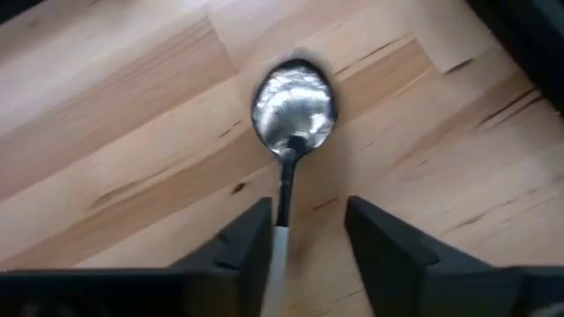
Operator: Pixel [337, 90] — depth (millimetres)? Leave out the unit.
Robot: 117
Operator: Which of pixel [91, 89] and pixel [269, 295] is at the greater distance from the camera?
Robot: pixel [91, 89]
Operator: Estimate the true distance between pixel [204, 217] and pixel [160, 238]. Answer in millimetres. Leave out the unit.
Robot: 20
Operator: How far back from pixel [441, 197] is pixel [166, 167] along the optical axis (millimetres)? Leave out the unit.
Robot: 21
Operator: How far into the scene is pixel [204, 217], counting from the camera (millimetres)? Leave out the unit.
Robot: 116
Operator: dist pixel [166, 167] to pixel [91, 89] (millimetres)? Leave out the unit.
Robot: 59
